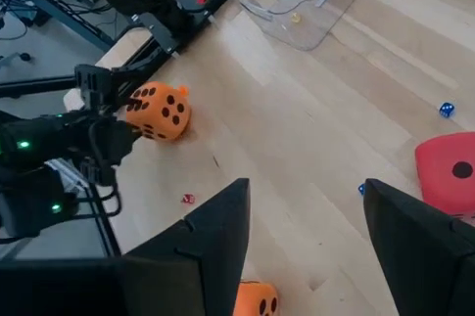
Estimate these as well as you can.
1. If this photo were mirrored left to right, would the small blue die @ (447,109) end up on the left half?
yes
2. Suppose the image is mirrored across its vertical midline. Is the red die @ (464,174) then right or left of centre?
left
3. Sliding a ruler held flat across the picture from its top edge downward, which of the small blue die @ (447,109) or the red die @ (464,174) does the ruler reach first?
the small blue die
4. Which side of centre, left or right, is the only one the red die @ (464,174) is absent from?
left
